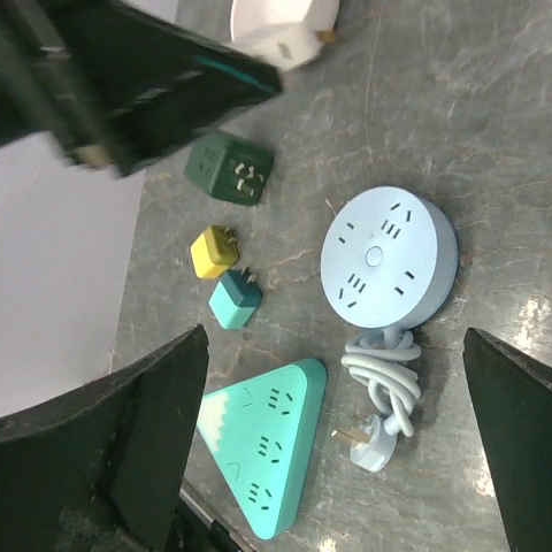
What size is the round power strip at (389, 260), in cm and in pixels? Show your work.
Real size ~ 9.6 cm
Edge pixels: (389, 186), (389, 324)
Size in pixels = 324 - 186 = 138 px
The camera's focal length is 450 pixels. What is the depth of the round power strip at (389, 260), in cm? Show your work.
Depth = focal length * real size / size in pixels = 450 * 9.6 / 138 = 31.3 cm
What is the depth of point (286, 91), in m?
0.434
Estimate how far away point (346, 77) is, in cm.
38.5
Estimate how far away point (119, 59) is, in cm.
17.7
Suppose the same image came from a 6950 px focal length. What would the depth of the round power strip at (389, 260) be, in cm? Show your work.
Depth = focal length * real size / size in pixels = 6950 * 9.6 / 138 = 483.5 cm
